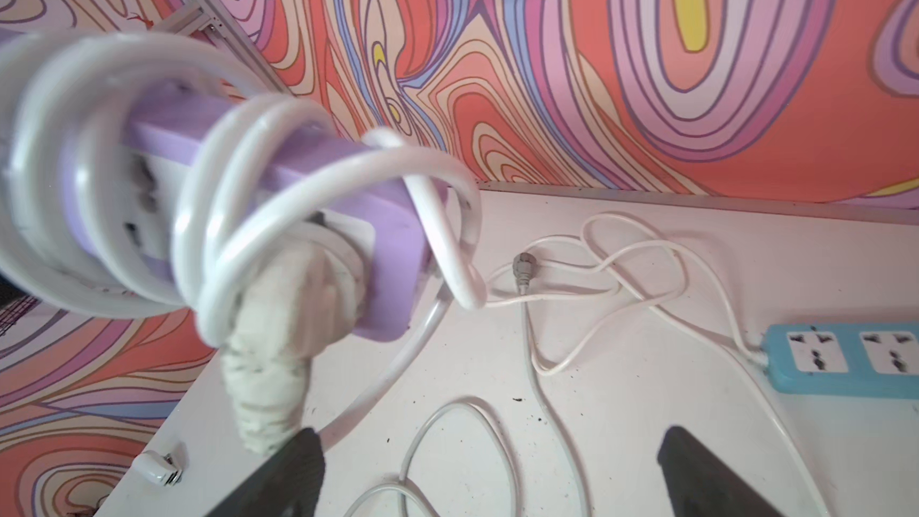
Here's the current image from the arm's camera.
[request] Say how far the tool tip is from the blue power strip. Answer in inches. Leave out the unit.
[reply] 15.1
